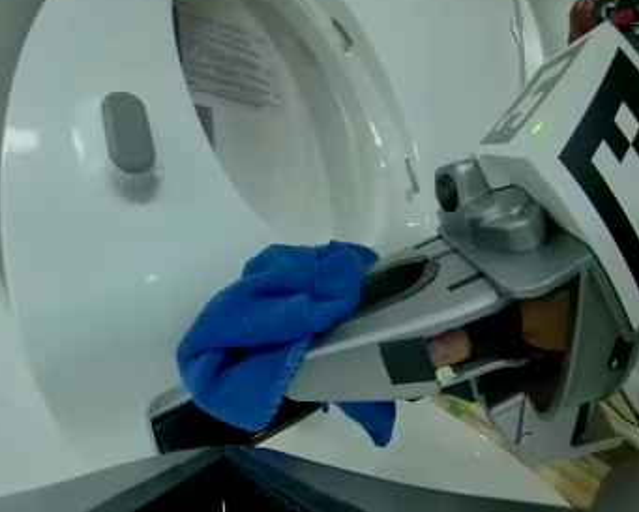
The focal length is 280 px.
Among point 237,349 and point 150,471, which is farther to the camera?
point 237,349

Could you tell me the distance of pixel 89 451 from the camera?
0.379 feet

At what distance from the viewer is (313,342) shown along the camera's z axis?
113 mm

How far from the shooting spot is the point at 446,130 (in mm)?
829

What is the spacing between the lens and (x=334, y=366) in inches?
4.13

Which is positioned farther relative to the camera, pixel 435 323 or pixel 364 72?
pixel 364 72

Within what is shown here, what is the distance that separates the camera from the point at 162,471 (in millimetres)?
61

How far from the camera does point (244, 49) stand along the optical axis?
266mm

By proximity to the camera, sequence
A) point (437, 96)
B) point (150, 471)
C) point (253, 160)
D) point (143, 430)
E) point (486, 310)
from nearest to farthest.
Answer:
point (150, 471) → point (486, 310) → point (143, 430) → point (253, 160) → point (437, 96)

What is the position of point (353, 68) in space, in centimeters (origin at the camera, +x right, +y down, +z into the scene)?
(5.8, -25.6, 38.0)

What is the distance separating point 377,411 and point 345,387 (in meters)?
0.042

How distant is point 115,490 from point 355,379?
0.088m

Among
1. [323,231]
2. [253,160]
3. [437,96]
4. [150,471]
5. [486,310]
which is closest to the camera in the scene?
[150,471]

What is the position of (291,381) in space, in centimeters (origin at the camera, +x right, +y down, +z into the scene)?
(-1.0, 5.3, 11.3)

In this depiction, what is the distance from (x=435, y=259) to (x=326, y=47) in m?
0.366

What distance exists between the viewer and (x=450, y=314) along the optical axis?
9.0cm

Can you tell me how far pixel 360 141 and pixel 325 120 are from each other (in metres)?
0.063

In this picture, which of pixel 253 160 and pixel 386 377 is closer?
pixel 386 377

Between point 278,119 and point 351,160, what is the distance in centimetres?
13.1

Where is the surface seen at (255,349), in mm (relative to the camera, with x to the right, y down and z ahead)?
(-24, 37, 107)

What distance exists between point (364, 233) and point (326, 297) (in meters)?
0.301

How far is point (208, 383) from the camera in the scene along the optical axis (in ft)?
0.323

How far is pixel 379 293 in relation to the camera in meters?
0.156
